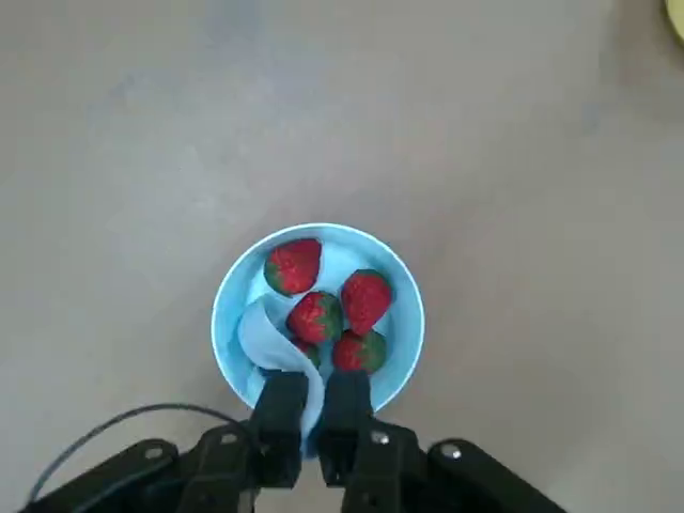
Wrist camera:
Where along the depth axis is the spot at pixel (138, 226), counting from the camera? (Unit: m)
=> 0.255
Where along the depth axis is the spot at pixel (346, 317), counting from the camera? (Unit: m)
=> 0.252
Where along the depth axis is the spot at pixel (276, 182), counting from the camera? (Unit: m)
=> 0.266
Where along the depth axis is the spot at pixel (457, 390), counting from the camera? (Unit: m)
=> 0.303
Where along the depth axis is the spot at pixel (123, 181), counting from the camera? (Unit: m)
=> 0.251
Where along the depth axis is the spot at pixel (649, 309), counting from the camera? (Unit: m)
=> 0.325
